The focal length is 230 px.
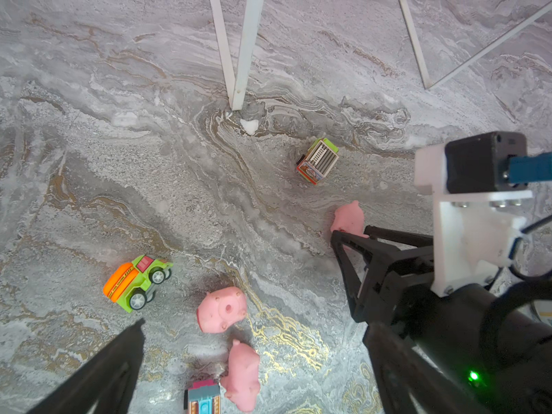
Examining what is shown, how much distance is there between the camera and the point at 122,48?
0.763 ft

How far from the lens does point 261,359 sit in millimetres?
229

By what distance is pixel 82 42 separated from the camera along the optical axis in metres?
0.22

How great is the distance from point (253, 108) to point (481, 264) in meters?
0.24

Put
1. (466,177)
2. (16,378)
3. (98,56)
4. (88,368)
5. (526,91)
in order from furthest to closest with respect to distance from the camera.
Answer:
(526,91) > (98,56) > (16,378) > (466,177) > (88,368)

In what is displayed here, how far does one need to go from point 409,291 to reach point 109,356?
0.532 ft

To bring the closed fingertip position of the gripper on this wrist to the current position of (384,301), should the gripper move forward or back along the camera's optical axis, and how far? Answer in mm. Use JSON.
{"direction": "forward", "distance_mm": 71}

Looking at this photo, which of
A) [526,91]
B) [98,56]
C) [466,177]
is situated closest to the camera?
[466,177]

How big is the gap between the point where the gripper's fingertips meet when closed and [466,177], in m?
0.14

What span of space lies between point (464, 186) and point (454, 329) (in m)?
0.08

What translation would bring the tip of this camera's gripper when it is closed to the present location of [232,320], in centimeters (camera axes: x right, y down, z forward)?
(-3.1, 4.3, 10.5)

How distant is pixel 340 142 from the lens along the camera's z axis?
0.964 feet

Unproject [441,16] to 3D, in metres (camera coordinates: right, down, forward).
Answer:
(0.256, -0.281, 0.384)

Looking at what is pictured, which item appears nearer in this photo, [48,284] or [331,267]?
[48,284]

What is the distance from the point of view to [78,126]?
20.9 centimetres

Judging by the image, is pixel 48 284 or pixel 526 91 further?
pixel 526 91

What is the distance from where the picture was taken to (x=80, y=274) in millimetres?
193

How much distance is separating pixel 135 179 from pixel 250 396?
0.21 m

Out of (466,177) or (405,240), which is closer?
(466,177)

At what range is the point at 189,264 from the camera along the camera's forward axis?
0.726ft

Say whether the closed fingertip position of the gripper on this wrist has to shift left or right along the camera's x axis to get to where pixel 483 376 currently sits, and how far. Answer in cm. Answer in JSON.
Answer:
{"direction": "right", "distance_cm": 11.5}

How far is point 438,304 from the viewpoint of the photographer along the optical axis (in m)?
0.16

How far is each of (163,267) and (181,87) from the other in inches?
7.12

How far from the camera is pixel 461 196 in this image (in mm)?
146

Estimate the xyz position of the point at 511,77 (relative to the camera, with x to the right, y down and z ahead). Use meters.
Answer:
(0.378, -0.196, 0.407)

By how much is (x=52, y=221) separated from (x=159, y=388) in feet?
0.56

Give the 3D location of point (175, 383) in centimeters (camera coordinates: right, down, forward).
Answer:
(-9.1, 14.8, 20.4)
